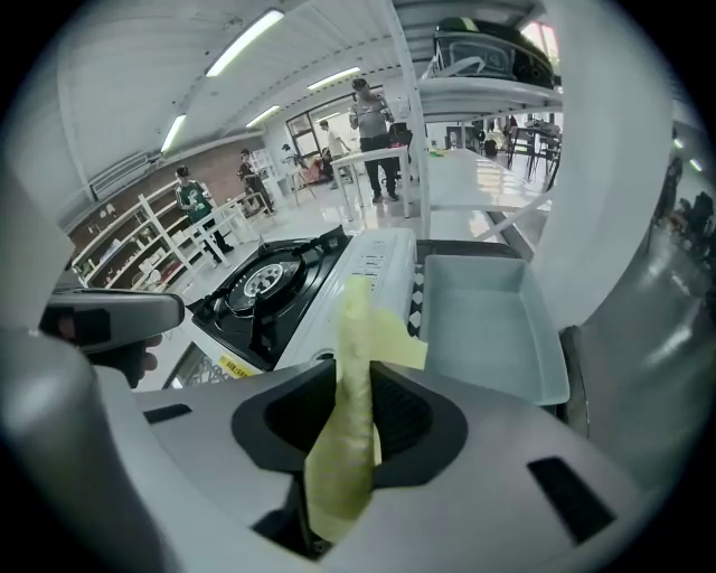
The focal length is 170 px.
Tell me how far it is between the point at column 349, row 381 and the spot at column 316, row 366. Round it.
1 inch
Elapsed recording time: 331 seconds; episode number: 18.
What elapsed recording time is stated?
331 seconds
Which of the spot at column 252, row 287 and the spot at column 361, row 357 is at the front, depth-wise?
The spot at column 361, row 357
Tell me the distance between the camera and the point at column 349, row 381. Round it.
4 inches
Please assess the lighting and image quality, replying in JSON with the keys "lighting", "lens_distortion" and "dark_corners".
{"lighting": "bright indoor lighting from ceiling fixtures", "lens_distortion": "strong fisheye curvature", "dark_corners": true}
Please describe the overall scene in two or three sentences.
A wide-angle view shows a portable stove with a black top and a pale rectangular tray resting side by side, with a yellowish, cloth-like item held at the gripper in the foreground. Behind them is a bright indoor room with white tables, shelving and a glossy floor. Several people are standing in the background.
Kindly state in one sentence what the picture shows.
The picture shows a gripper holding a crumpled yellowish item in front of a portable stove and a pale tray, in a large room with people in the background.
